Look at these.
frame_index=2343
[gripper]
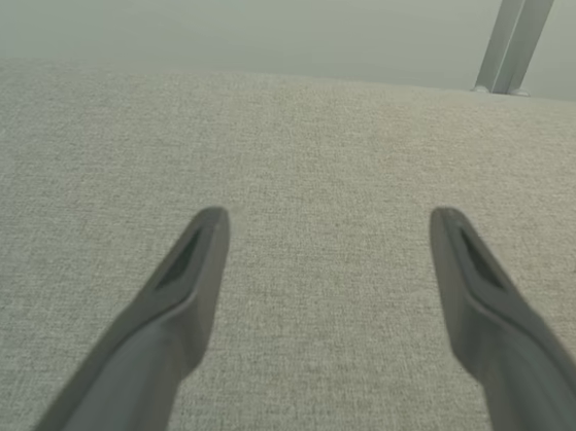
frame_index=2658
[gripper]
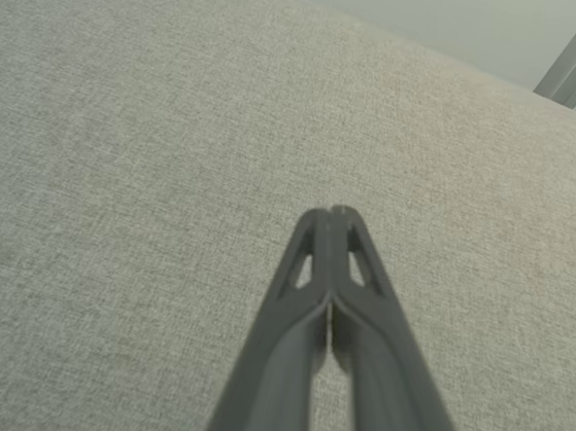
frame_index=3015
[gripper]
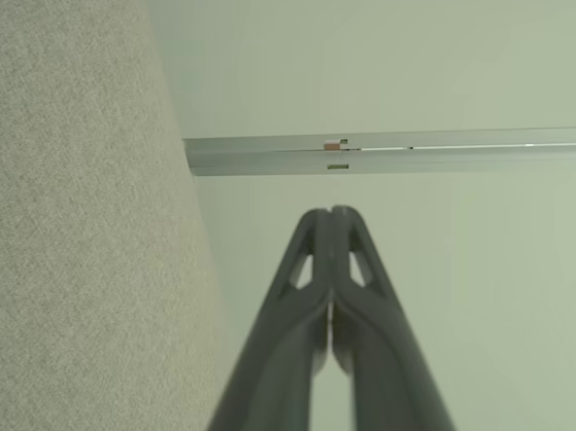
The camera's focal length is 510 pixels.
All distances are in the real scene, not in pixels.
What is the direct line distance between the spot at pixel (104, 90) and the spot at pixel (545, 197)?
The distance of the spot at pixel (104, 90) from the spot at pixel (545, 197) is about 709 millimetres.

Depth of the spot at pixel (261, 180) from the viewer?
Looking through the camera, the spot at pixel (261, 180) is about 839 millimetres away.

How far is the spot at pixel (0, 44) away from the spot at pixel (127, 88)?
The distance from the spot at pixel (0, 44) to the spot at pixel (127, 88) is 114 millimetres.

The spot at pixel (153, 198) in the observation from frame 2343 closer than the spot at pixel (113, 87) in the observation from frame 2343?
yes

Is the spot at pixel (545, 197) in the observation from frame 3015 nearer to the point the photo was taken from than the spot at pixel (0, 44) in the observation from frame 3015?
no

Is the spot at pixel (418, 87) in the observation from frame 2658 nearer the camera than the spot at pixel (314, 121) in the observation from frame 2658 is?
no

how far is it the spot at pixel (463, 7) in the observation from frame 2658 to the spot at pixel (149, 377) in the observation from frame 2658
The distance separating the spot at pixel (463, 7) in the observation from frame 2658 and the spot at pixel (149, 377) in the observation from frame 2658 is roughly 688 millimetres.

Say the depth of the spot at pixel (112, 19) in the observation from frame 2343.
Along the camera's viewing axis, the spot at pixel (112, 19) in the observation from frame 2343 is 692 millimetres out.

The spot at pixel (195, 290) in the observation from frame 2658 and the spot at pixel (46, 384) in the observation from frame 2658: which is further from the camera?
Given the spot at pixel (195, 290) in the observation from frame 2658 and the spot at pixel (46, 384) in the observation from frame 2658, the farther one from the lens is the spot at pixel (195, 290) in the observation from frame 2658.

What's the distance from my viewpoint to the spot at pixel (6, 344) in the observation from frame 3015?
The distance from the camera to the spot at pixel (6, 344) in the observation from frame 3015 comes out to 213 millimetres.

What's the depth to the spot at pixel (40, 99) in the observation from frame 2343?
Relative to the camera, the spot at pixel (40, 99) in the observation from frame 2343 sits at a depth of 356 millimetres.

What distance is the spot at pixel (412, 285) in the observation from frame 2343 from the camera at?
The range from the camera to the spot at pixel (412, 285) in the observation from frame 2343 is 233 millimetres.

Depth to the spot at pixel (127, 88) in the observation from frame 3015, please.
The depth of the spot at pixel (127, 88) in the observation from frame 3015 is 319 millimetres.

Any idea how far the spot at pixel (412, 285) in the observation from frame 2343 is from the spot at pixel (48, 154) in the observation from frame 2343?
The distance separating the spot at pixel (412, 285) in the observation from frame 2343 and the spot at pixel (48, 154) in the observation from frame 2343 is roughly 219 millimetres.

